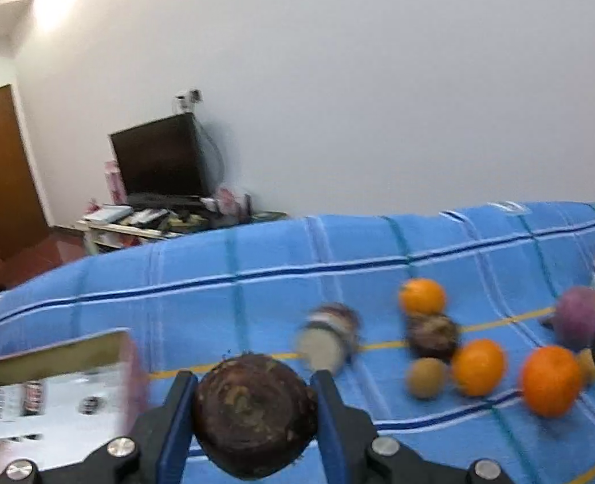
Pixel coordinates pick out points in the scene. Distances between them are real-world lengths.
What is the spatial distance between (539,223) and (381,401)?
0.911 feet

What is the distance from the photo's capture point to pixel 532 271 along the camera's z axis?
30.0cm

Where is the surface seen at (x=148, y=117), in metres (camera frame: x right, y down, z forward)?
(-0.876, -0.788, 1.909)

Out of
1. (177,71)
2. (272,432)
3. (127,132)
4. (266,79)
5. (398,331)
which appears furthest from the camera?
(127,132)

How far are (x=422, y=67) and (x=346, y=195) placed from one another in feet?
2.029

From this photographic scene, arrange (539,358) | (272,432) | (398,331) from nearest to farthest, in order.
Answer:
(272,432) < (539,358) < (398,331)

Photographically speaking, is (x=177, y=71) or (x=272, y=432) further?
(x=177, y=71)

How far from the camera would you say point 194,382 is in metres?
0.105

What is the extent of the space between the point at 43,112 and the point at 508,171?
3.768 metres

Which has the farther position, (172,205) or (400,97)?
(172,205)

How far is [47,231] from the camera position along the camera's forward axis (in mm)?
3519

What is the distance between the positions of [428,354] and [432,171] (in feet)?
3.673

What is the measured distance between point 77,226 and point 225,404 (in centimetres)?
370.6

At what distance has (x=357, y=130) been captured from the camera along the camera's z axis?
4.306 feet

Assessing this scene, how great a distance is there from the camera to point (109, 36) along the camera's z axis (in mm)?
1809

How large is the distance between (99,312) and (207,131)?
159.4 centimetres

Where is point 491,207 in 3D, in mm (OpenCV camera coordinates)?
(215, -44, 347)

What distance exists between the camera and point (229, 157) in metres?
1.703

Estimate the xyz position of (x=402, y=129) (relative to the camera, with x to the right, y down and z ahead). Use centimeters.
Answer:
(39.4, -42.2, 121.7)

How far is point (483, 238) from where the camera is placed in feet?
1.032

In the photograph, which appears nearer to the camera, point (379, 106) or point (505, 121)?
point (505, 121)

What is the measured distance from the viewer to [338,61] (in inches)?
48.53

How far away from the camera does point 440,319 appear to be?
24.1 cm
